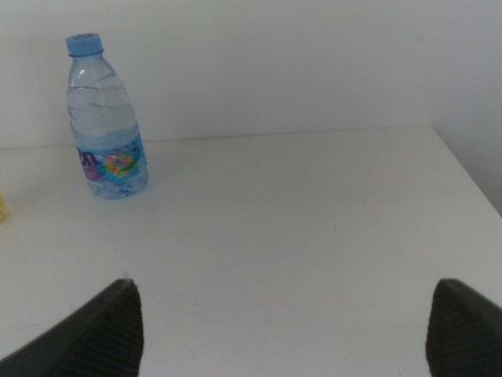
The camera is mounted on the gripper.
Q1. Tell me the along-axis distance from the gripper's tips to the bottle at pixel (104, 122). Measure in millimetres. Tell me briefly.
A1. The axial distance from the jaws to the bottle at pixel (104, 122) is 368 millimeters.

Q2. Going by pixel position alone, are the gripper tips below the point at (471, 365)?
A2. No.

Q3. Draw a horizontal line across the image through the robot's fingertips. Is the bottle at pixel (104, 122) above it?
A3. Yes.

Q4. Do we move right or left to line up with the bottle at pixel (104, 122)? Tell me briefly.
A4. To bring the tool in line with the bottle at pixel (104, 122), nudge it left.

